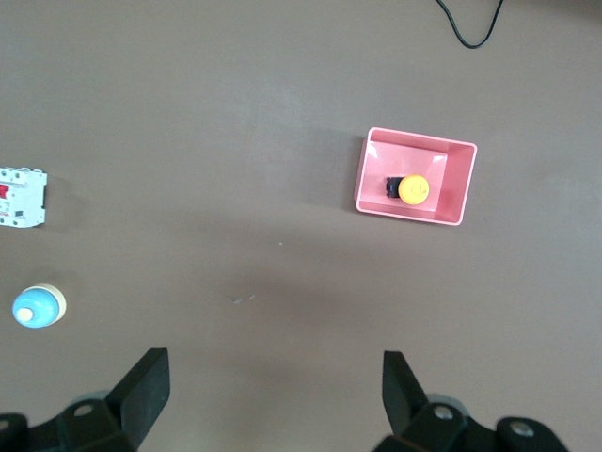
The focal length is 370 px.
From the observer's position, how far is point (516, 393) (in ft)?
2.003

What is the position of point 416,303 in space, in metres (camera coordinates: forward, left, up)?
(0.578, -0.180, -0.121)

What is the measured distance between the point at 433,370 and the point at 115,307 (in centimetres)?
52.1

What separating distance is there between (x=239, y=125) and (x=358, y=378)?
44.0cm

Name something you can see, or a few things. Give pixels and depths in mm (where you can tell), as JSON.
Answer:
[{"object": "pink box", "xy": [371, 174]}, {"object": "yellow button", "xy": [413, 189], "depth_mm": 464}]

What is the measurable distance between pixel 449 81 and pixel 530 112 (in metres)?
0.132

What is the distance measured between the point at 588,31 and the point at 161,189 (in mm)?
657

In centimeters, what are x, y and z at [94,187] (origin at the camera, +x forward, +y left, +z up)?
(53.2, 30.8, 5.8)

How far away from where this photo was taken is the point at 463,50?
0.517 meters

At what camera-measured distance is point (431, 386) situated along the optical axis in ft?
1.977

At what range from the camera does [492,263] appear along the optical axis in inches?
22.49

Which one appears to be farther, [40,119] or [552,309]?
[552,309]

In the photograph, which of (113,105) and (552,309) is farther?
(552,309)

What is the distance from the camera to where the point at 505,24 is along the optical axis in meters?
0.513

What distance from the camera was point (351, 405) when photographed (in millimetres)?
604

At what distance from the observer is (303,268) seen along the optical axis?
0.563 meters

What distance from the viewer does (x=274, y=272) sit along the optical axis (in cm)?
56.3
